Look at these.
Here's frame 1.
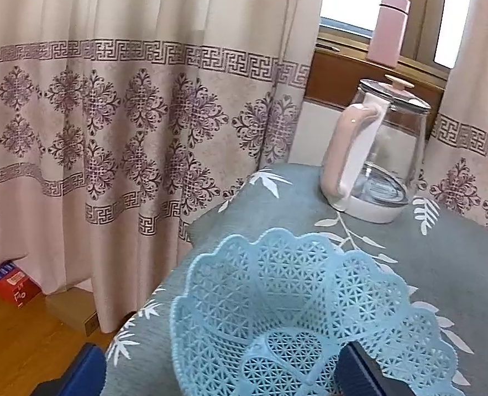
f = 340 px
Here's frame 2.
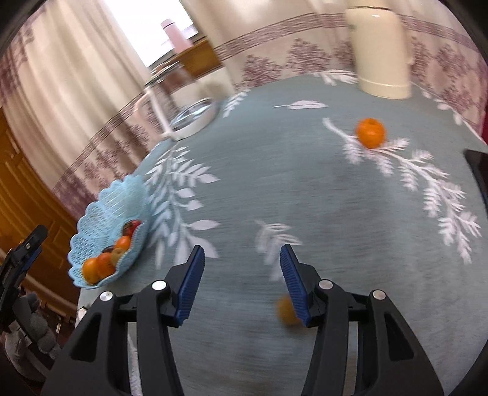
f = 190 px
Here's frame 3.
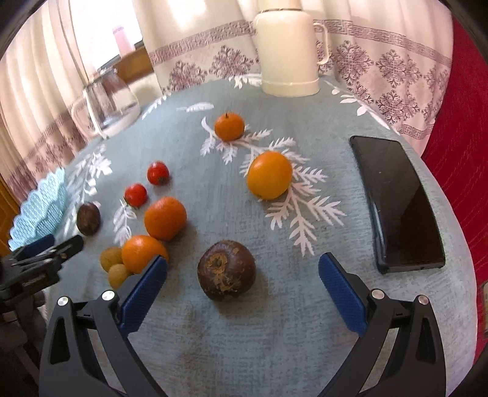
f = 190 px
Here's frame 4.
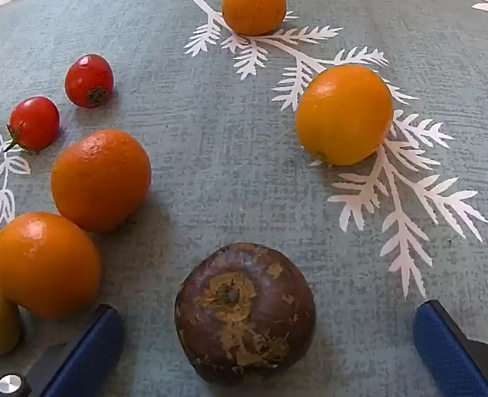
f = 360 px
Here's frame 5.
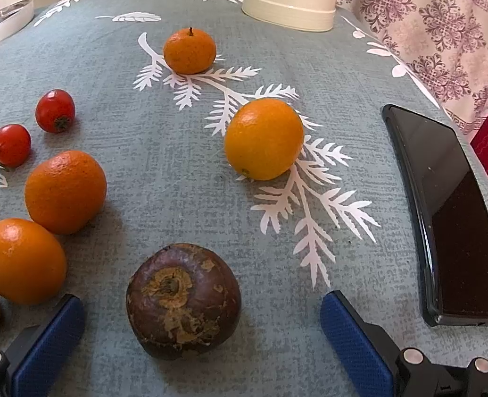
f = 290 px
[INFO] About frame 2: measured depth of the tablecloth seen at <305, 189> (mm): 194
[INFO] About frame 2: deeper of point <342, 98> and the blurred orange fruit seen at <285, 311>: point <342, 98>
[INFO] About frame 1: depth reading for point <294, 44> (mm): 614
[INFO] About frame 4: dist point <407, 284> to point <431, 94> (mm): 112
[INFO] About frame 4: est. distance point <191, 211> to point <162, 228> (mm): 13
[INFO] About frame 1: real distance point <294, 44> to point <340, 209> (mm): 346
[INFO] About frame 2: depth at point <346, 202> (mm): 162
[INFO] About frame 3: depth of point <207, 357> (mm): 88
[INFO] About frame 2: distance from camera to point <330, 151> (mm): 210
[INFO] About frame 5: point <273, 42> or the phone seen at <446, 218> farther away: point <273, 42>
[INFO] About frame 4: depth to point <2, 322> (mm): 97
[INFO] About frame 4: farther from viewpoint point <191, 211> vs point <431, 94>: point <431, 94>
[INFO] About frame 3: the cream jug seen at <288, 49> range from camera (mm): 244
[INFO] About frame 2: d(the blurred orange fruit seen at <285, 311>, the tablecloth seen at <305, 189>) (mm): 127
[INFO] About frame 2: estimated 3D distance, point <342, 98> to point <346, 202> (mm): 241
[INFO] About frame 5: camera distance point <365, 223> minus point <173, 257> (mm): 41
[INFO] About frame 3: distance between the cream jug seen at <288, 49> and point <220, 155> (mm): 240
